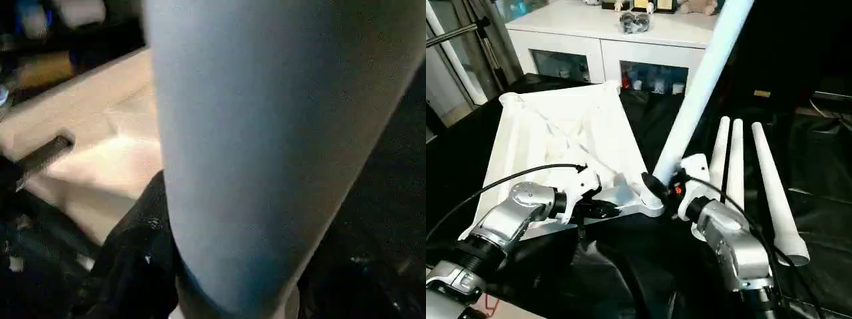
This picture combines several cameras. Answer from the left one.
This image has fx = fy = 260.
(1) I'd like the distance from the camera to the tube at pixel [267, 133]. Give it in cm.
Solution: 4.4 cm
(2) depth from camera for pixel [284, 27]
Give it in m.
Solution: 0.035 m
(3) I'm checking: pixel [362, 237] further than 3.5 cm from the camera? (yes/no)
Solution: yes
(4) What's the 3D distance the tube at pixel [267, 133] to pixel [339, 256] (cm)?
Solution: 4.6 cm
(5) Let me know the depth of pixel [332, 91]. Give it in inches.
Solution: 1.6 in
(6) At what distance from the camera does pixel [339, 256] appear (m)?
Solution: 0.069 m
